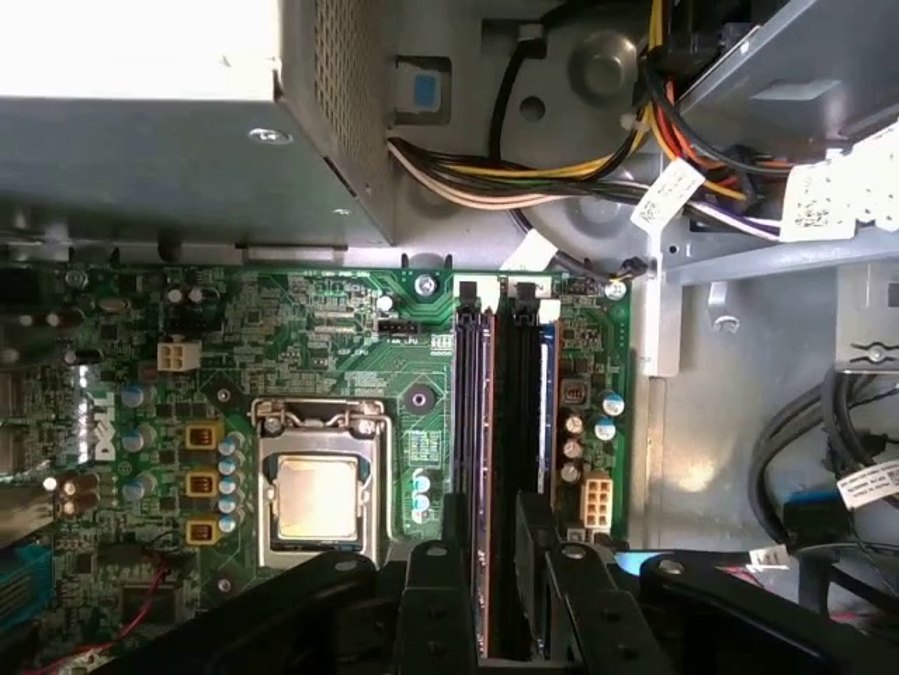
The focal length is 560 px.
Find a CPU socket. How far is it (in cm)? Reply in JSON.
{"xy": [323, 446], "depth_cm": 20.9}
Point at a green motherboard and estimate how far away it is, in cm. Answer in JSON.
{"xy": [151, 386], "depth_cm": 21.1}
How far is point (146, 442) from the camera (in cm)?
21.0
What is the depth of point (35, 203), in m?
0.138
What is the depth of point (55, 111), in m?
0.073
